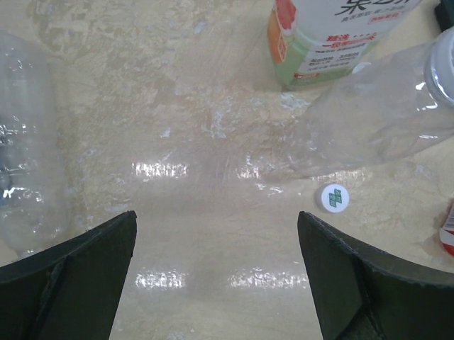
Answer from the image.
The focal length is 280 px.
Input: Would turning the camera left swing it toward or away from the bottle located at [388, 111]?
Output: Away from.
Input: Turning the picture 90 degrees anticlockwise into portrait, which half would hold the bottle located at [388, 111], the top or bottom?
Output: Top.
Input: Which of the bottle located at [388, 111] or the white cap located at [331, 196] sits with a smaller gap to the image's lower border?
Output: The white cap.
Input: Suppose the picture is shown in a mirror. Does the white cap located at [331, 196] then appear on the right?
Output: No.
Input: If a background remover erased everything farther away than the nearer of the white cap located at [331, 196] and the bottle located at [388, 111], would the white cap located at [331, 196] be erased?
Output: Yes.
